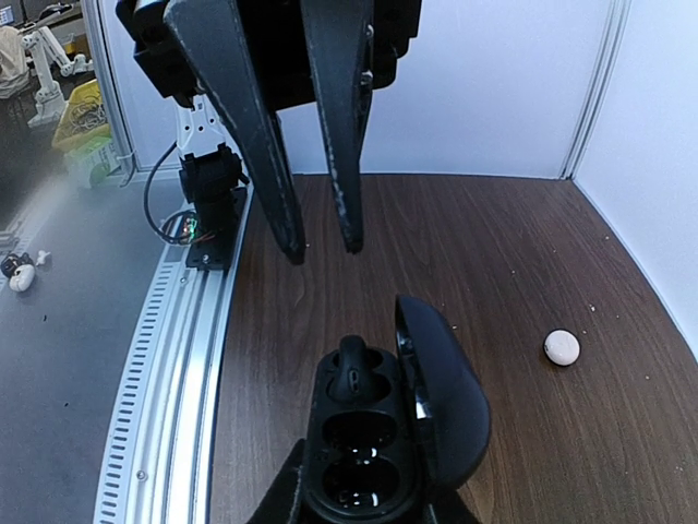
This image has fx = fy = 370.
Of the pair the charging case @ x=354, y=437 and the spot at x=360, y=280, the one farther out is the spot at x=360, y=280.
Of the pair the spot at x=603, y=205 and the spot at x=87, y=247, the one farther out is the spot at x=603, y=205.
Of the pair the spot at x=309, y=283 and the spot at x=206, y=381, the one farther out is the spot at x=309, y=283.
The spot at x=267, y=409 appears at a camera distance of 369 millimetres.
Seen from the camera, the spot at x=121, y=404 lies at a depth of 348 millimetres.
